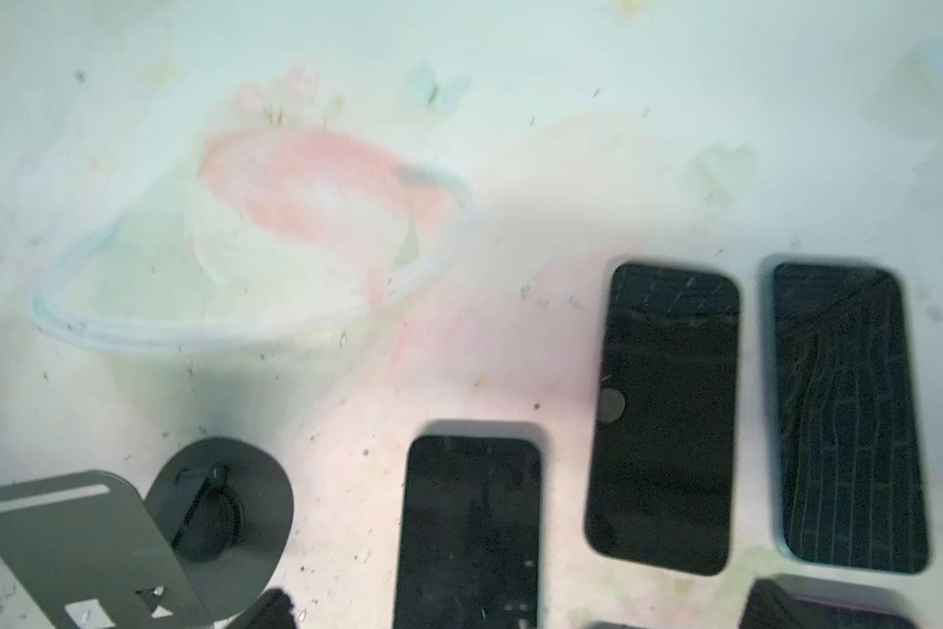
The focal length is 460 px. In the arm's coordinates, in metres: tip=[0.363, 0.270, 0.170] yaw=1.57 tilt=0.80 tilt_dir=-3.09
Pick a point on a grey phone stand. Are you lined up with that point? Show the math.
Grey phone stand: pixel (88, 555)
Where the gripper would land if it went straight down: (524, 554)
Gap right in the picture ~ -0.158 m
Gap up in the picture ~ 0.006 m
Picture right, in the arm's axes = (cos(yaw), sin(yaw)) = (cos(1.57), sin(1.57)) = (0.001, 1.000)
Picture up, in the arm's axes = (-sin(yaw), cos(yaw)) = (-1.000, 0.001)
Move = gap right * picture right + gap up * picture up = -0.158 * (0.001, 1.000) + 0.006 * (-1.000, 0.001) = (-0.006, -0.158) m
New position = tip + move = (0.363, 0.270) + (-0.006, -0.158) = (0.357, 0.112) m
Distance to move = sqrt((-0.006)**2 + (-0.158)**2) = 0.158 m
Lined up (within 0.02 m)? 0.158 >= 0.02, so no
